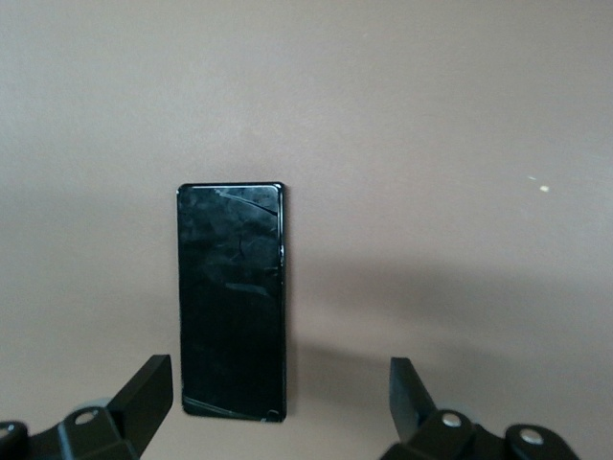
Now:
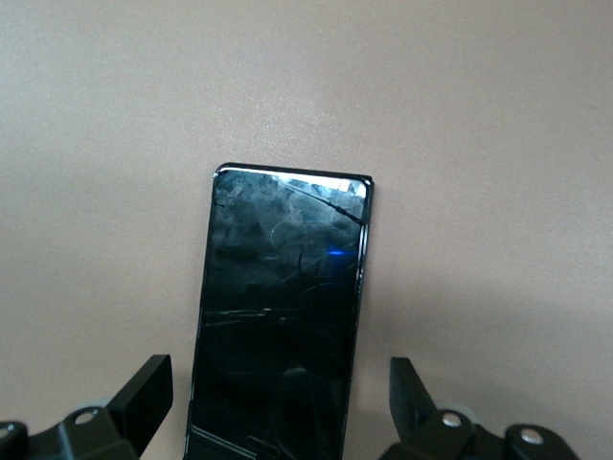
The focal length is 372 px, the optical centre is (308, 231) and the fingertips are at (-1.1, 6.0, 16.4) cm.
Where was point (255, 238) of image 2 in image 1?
[208, 233]
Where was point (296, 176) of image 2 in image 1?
[231, 188]
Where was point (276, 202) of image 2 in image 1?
[219, 207]
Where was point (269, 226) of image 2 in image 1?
[217, 224]
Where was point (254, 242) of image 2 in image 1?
[208, 236]
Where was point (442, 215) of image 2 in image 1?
[350, 203]
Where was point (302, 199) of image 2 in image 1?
[236, 203]
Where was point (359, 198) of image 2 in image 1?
[274, 198]
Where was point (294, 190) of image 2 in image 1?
[230, 197]
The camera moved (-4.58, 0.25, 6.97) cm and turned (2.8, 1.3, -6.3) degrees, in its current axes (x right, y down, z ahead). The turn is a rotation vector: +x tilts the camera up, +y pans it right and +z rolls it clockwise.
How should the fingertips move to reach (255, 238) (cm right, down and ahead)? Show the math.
Match in image 1: (208, 233)
Lens distortion: small
With the camera's turn undone = (208, 233) rotated by (-2.8, -1.3, 6.3) degrees = (198, 240)
Shift in x = 198 - 255 = -57 px
Pixels from centre = 198 - 308 = -110 px
Depth = (focal length · move right - pixels from centre · move ahead) / shift = (372 · (-4.58) - (-110) · 6.97) / (-57) = (-1703.76 - (-766.7)) / (-57) = -937.06 / (-57) = 16.4 cm
Right of the camera = (x - centre x) · depth / focal length = (255 - 308) · 16.4 / 372 = -2.3 cm
Down from the camera = (y - centre y) · depth / focal length = (238 - 231) · 16.4 / 372 = 0.3 cm
From the fingertips = (right, down, depth) - fingertips = (-2.3, 0.3, 16.4) - (-1.1, 6.0, 16.4) = (-1.2, -5.7, 0.0) cm
Between the fingers? no
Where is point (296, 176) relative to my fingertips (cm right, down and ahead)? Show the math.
Match in image 1: (231, 188)
Lens distortion: small
With the camera's turn undone = (231, 188) rotated by (-2.8, -1.3, 6.3) degrees = (227, 198)
Shift in x = 227 - 296 = -69 px
Pixels from centre = 227 - 308 = -81 px
Depth = (focal length · move right - pixels from centre · move ahead) / shift = (372 · (-4.58) - (-81) · 6.97) / (-69) = (-1703.76 - (-564.57)) / (-69) = -1139.19 / (-69) = 16.5 cm
Right of the camera = (x - centre x) · depth / focal length = (296 - 308) · 16.5 / 372 = -0.5 cm
Down from the camera = (y - centre y) · depth / focal length = (176 - 231) · 16.5 / 372 = -2.4 cm
From the fingertips = (right, down, depth) - fingertips = (-0.5, -2.4, 16.5) - (-1.1, 6.0, 16.4) = (0.6, -8.4, 0.1) cm
Between the fingers? no
